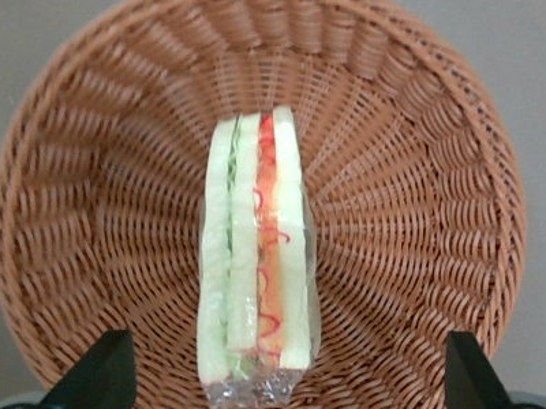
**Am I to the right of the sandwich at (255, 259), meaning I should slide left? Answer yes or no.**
Yes.

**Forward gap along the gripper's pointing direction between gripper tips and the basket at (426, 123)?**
0.167 m.

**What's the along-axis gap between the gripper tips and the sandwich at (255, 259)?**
0.077 m.

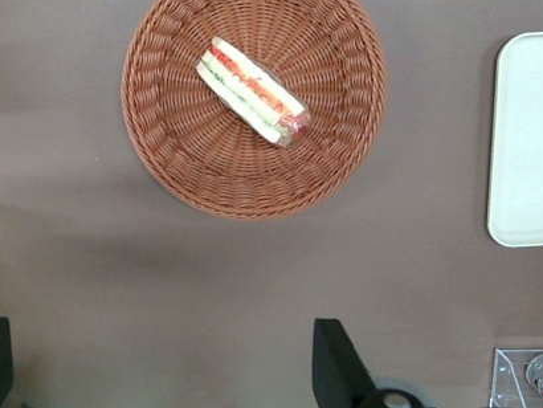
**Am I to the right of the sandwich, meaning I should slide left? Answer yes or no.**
No.

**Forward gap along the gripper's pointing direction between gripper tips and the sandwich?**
0.378 m.

